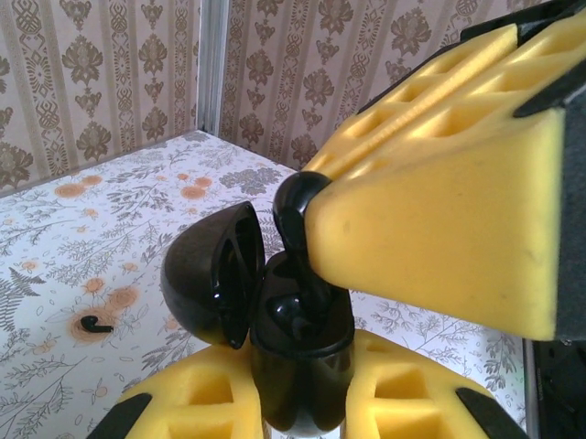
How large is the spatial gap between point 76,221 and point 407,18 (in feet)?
1.968

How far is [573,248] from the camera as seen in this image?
0.157 feet

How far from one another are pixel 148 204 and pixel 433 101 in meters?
0.541

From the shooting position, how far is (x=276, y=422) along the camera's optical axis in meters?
0.068

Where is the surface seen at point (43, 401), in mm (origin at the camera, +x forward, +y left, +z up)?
(298, 214, -153)

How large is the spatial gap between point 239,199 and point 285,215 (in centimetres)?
55.6

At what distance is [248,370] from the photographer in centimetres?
6.8

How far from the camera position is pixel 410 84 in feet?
0.283

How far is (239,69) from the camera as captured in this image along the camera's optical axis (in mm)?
778

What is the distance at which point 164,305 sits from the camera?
0.404 metres

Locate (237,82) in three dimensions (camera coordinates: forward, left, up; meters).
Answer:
(0.793, 0.131, 0.307)

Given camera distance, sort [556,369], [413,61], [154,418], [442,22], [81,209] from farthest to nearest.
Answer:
[413,61], [442,22], [81,209], [556,369], [154,418]

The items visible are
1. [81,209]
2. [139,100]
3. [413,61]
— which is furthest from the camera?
[139,100]

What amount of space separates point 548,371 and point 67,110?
76.0 cm

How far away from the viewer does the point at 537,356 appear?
433 millimetres

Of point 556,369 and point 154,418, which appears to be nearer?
point 154,418

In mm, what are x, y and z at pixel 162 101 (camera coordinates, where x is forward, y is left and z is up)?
(736, 277, 245)

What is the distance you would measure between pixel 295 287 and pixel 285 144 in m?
0.754

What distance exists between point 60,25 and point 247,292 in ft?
2.028

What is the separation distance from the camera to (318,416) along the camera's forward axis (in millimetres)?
66

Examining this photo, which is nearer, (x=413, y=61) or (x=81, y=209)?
(x=81, y=209)

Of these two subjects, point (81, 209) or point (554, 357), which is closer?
point (554, 357)

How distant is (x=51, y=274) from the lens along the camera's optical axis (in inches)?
15.98
